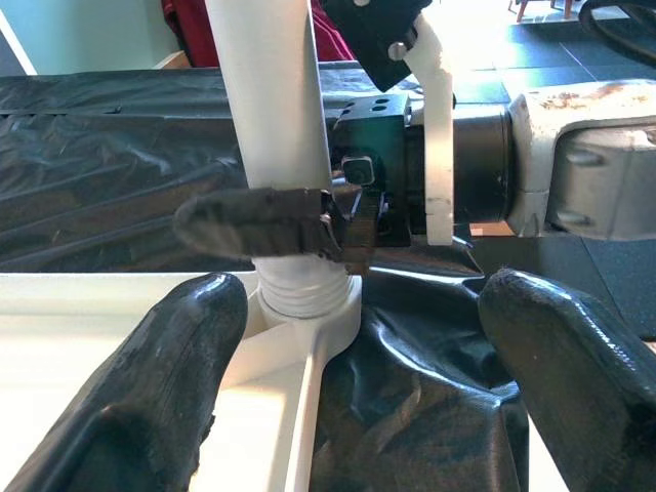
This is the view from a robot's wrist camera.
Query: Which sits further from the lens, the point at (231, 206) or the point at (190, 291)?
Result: the point at (231, 206)
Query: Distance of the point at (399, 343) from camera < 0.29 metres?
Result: yep
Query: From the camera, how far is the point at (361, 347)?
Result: 0.219 metres
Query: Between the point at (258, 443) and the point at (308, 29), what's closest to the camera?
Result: the point at (308, 29)
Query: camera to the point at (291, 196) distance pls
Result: 0.143 metres
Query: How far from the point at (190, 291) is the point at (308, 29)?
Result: 0.104 metres
